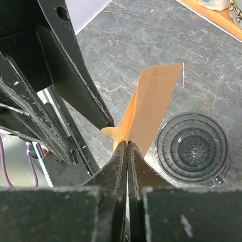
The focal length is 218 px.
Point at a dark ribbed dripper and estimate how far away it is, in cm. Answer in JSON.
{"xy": [192, 148], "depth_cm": 38.0}
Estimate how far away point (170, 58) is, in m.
0.56
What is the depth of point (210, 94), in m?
0.50
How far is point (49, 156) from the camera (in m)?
0.63
